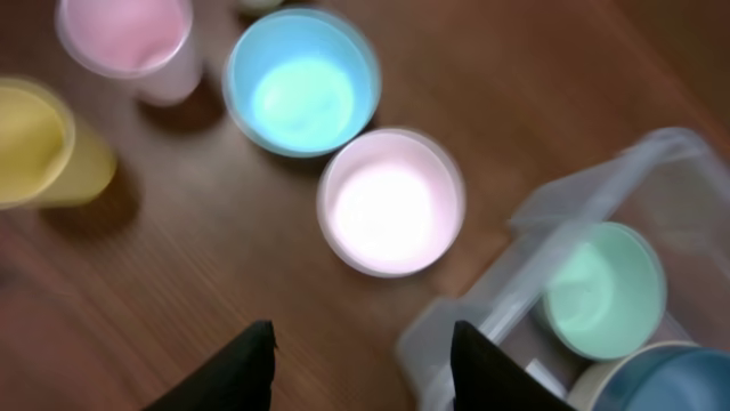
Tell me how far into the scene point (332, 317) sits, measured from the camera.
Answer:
13 inches
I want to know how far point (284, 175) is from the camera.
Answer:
13 inches
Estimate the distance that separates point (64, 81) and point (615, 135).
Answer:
21 inches
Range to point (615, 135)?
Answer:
16 inches
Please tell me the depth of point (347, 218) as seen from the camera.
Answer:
14 inches
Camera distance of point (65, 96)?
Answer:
12 inches
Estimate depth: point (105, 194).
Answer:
12 inches
